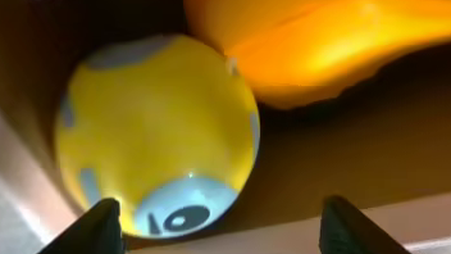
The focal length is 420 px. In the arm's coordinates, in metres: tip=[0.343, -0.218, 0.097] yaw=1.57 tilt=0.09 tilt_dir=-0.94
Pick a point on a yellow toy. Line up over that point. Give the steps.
Yellow toy: at (156, 122)
Where the gripper would land: (226, 164)
Gap right in the image ≈ -0.018 m
Gap up in the image ≈ 0.011 m
Image right, in the arm's axes = (cos(yaw), sin(yaw)) = (cos(1.57), sin(1.57)) = (0.001, 1.000)
Image up, in the arm's axes = (-sin(yaw), cos(yaw)) = (-1.000, 0.001)
Move = gap right * image right + gap up * image up = -0.018 * (0.001, 1.000) + 0.011 * (-1.000, 0.001) = (-0.011, -0.018) m
New position = tip + move = (0.343, -0.218) + (-0.011, -0.018) = (0.332, -0.236) m
Distance to move = sqrt((-0.011)^2 + (-0.018)^2) = 0.021 m
Already lined up (within 0.02 m)? 0.021 >= 0.02, so no
